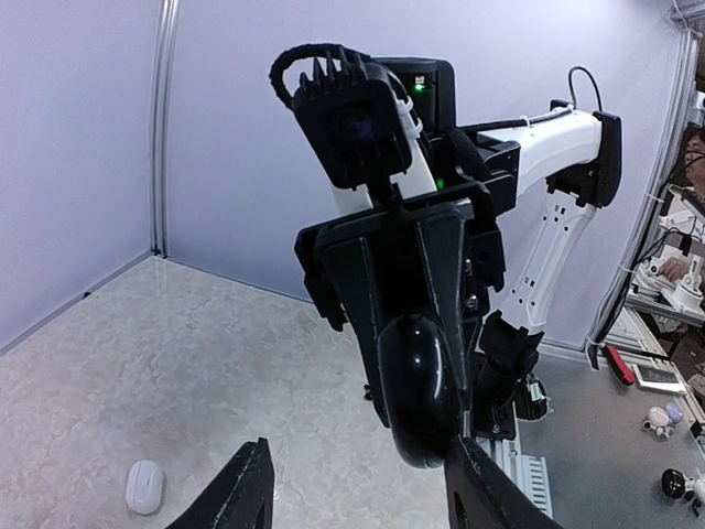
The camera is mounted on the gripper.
What's the z-distance of the glossy black disc from the camera?
A: 17.1 inches
B: 8.3 inches
C: 4.0 inches
D: 1.9 inches
C
I'm about to grab the glossy black disc. How wide is it?
0.8 inches
